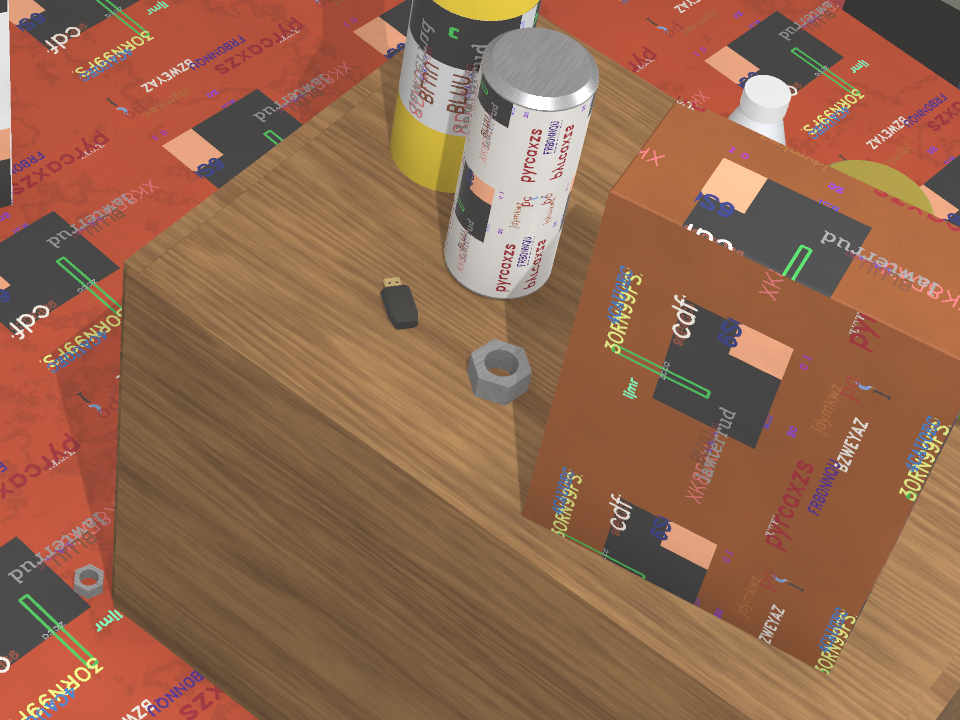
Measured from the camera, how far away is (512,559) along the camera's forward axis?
100.0 cm

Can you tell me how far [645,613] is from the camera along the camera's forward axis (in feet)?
3.225

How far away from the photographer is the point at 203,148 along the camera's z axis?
1.522m

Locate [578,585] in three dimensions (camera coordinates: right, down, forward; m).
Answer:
(0.043, 0.099, 0.987)

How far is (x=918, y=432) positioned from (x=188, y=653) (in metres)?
0.537

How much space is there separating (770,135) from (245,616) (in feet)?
1.579

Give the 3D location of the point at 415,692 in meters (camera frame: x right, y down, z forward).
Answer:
(-0.032, 0.165, 1.122)

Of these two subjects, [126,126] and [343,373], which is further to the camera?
[126,126]

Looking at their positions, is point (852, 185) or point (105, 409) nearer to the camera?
point (852, 185)

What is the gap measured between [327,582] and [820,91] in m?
0.696

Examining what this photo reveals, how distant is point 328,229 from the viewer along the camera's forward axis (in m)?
1.101

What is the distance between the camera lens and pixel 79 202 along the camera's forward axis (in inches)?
58.07

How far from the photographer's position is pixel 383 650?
1118mm

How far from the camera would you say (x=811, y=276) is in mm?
834

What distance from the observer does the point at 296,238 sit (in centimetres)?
109.4

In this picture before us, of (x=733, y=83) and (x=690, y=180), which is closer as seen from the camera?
(x=690, y=180)

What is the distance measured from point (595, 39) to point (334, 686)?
0.646 metres
